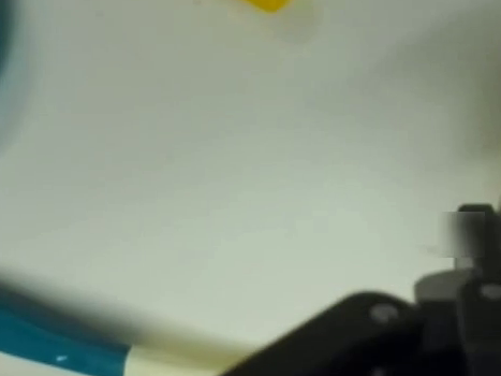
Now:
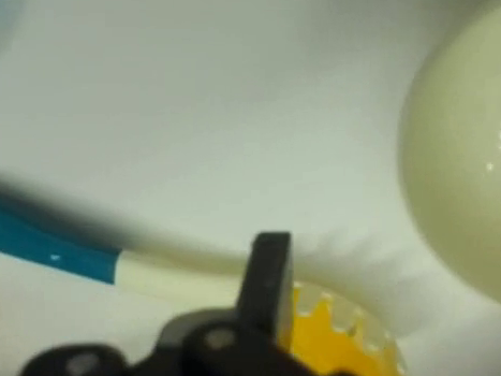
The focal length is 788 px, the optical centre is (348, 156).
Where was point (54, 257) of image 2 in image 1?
[59, 357]
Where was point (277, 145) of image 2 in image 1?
[293, 237]
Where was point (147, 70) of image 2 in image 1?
[158, 164]
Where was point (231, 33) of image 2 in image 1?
[245, 127]
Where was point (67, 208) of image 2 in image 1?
[71, 304]
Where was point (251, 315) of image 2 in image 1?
on the gripper
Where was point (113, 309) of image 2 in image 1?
out of view
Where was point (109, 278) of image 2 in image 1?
out of view
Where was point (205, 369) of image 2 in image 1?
on the gripper
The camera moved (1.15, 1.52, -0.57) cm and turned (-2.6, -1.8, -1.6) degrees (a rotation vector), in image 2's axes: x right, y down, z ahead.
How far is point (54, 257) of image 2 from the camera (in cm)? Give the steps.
Match in image 1: (59, 357)
Lens distortion: small
With the camera's turn undone = (59, 357) rotated by (2.6, 1.8, 1.6) degrees = (85, 310)
Shift in y = 310 - 257 = 53 px
Pixels from centre = 310 - 156 = 154 px
Depth = (focal length * move down - pixels from centre * move ahead) / shift = (788 * 1.52 - 154 * (-0.57)) / 53 = (1197.76 - (-87.78)) / 53 = 1285.54 / 53 = 24.3 cm
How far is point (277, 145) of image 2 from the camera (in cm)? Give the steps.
Match in image 1: (293, 237)
Lens distortion: small
With the camera's turn undone = (293, 237) rotated by (2.6, 1.8, 1.6) degrees = (316, 200)
Shift in y = 200 - 145 = 55 px
Pixels from centre = 200 - 156 = 44 px
Depth = (focal length * move down - pixels from centre * move ahead) / shift = (788 * 1.52 - 44 * (-0.57)) / 55 = (1197.76 - (-25.08)) / 55 = 1222.84 / 55 = 22.2 cm
